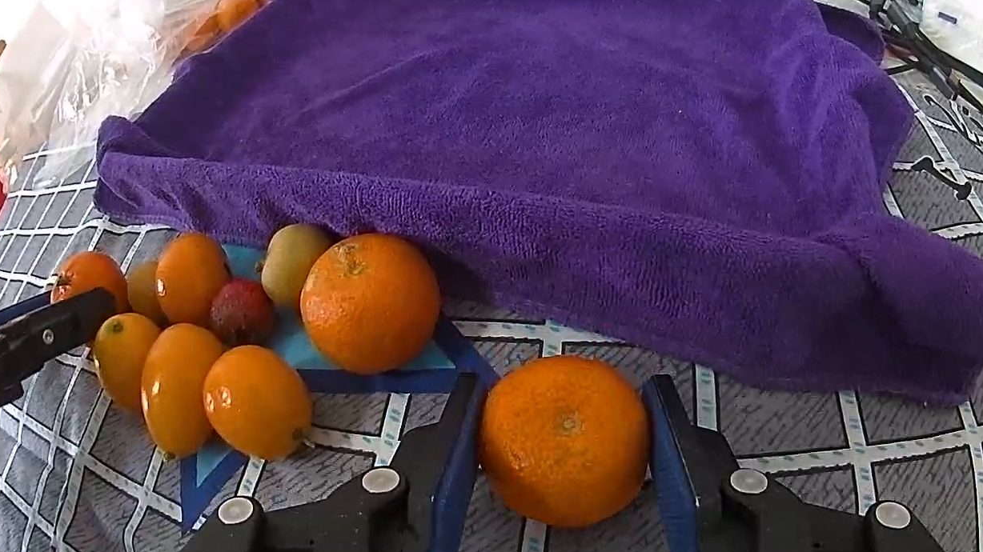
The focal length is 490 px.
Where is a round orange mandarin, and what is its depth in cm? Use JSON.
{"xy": [565, 440], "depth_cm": 9.0}
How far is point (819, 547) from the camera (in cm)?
6.1
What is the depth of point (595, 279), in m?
0.126
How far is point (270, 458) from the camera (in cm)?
11.0
